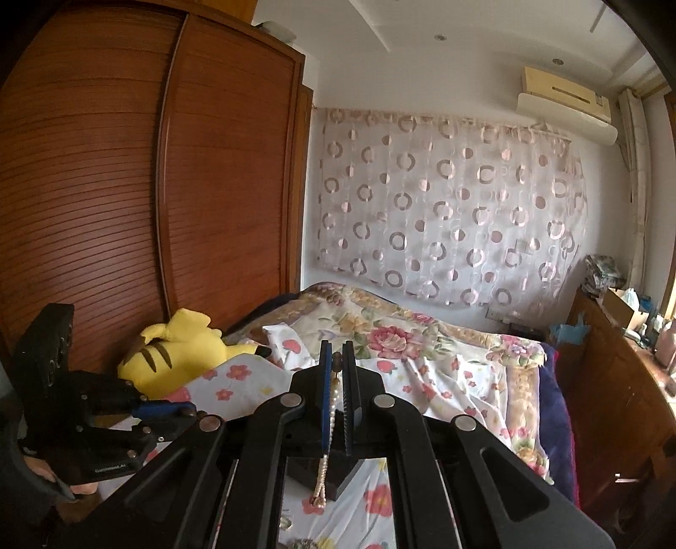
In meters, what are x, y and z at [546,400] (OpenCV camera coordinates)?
(0.863, 0.478, 0.727)

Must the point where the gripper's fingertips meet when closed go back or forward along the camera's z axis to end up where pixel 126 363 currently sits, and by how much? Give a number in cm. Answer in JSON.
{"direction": "forward", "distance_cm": 40.9}

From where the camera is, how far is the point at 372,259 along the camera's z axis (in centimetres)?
219.5

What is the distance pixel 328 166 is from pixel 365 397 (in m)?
2.291

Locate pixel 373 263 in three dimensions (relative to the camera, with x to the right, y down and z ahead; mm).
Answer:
(311, -182, 2194)

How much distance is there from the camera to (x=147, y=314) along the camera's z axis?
772 millimetres

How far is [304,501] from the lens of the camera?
0.272 meters

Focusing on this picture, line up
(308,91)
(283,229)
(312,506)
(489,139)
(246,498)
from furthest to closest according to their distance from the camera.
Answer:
(308,91) → (489,139) → (283,229) → (312,506) → (246,498)

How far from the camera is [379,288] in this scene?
223.6 centimetres

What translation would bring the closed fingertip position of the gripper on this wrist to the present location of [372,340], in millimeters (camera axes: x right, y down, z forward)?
(155, 211, 1006)

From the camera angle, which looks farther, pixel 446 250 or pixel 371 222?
pixel 371 222

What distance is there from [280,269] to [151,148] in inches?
36.91

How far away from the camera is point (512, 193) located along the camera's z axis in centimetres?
149.4

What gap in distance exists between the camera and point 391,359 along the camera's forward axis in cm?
102.3

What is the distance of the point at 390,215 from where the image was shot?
2006 mm

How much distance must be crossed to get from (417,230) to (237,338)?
154.3 cm

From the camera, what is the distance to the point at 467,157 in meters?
1.581

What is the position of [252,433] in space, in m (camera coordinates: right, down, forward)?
(-0.023, 0.041, 0.061)

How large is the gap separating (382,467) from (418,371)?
66.4 centimetres

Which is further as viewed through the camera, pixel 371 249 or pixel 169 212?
pixel 371 249

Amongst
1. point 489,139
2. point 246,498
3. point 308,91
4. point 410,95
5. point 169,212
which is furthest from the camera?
point 308,91

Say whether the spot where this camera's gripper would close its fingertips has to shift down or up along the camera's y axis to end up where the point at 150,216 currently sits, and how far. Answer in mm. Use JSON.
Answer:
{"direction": "up", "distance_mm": 271}

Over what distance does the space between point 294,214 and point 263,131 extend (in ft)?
1.718

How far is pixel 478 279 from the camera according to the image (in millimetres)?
1814

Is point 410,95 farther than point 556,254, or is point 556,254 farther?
point 410,95

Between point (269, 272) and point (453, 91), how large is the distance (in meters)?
1.892

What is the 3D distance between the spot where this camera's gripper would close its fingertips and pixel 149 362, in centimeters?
72.7
